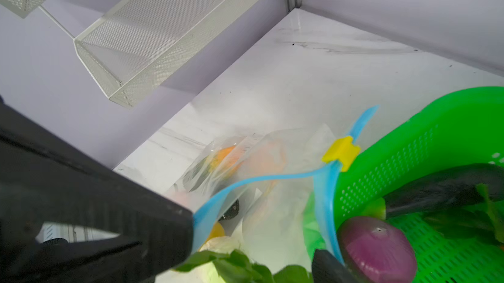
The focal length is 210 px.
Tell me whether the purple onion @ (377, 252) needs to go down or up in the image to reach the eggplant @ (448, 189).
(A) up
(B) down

A

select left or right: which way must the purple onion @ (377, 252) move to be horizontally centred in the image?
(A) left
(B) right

A

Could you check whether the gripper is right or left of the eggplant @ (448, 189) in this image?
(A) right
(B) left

B

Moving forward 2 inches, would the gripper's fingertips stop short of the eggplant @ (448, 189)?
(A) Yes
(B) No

A

